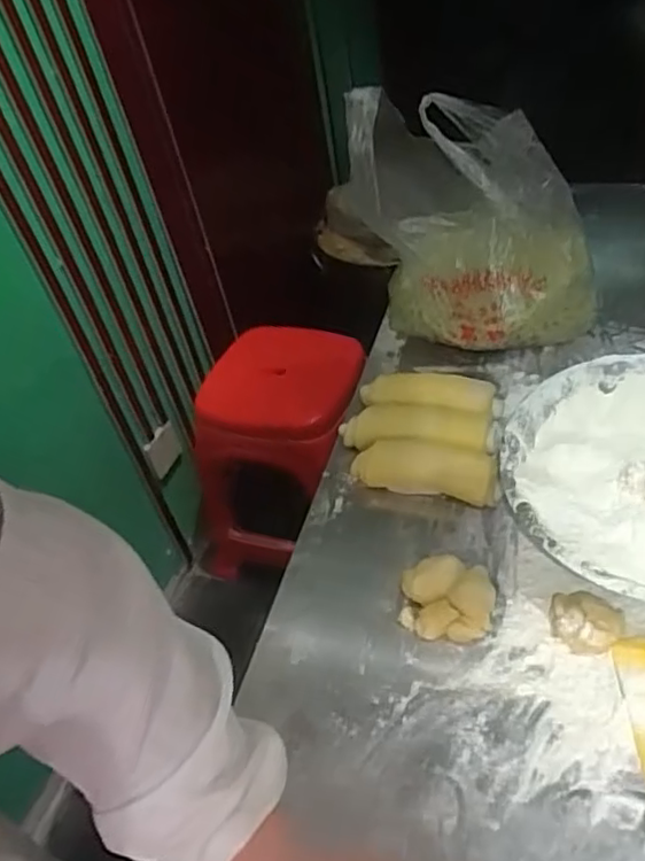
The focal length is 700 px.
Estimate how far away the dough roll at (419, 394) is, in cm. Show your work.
Opposite edges: (360, 389), (495, 395)
Real size ~ 14.9 cm
Size in the image = sqrt((495 - 360)**2 + (395 - 389)**2) = 135 px
Depth = focal length * real size / size in the image = 700 * 14.9 / 135 = 77.3 cm
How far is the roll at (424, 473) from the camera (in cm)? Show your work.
Opposite edges: (353, 459), (497, 483)
Real size ~ 14.8 cm
Size in the image = sqrt((497 - 353)**2 + (483 - 459)**2) = 146 px
Depth = focal length * real size / size in the image = 700 * 14.8 / 146 = 71.0 cm
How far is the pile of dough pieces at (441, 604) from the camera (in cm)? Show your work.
Opposite edges: (401, 593), (497, 593)
Real size ~ 8.2 cm
Size in the image = 497 - 401 = 96 px
Depth = focal length * real size / size in the image = 700 * 8.2 / 96 = 59.8 cm
